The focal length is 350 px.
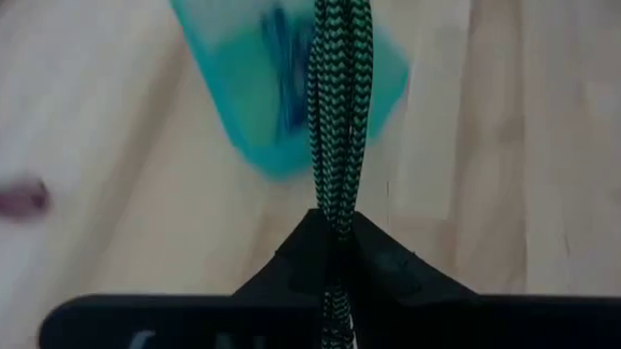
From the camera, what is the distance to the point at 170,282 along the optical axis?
251 millimetres

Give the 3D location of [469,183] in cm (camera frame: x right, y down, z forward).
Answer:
(11.9, 0.7, 26.3)

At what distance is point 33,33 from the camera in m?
0.371

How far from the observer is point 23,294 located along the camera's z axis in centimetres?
25.6

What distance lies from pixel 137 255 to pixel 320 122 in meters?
0.227

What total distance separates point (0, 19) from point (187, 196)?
1.098 feet

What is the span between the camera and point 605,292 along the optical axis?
22.6cm

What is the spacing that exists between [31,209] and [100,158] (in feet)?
0.217

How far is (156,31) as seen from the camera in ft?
1.164

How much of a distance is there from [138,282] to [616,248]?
1.094 ft

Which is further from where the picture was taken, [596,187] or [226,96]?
[226,96]

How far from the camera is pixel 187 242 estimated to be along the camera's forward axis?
26.2 cm

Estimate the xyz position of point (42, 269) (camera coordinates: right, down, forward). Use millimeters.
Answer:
(-205, 73, 262)

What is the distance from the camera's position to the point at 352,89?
8.8 centimetres

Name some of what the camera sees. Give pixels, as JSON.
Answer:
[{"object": "dark green braided USB-C cable", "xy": [339, 114]}]

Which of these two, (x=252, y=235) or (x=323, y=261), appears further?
(x=252, y=235)

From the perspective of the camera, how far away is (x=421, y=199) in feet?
0.856

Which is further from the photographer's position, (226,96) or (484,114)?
(226,96)
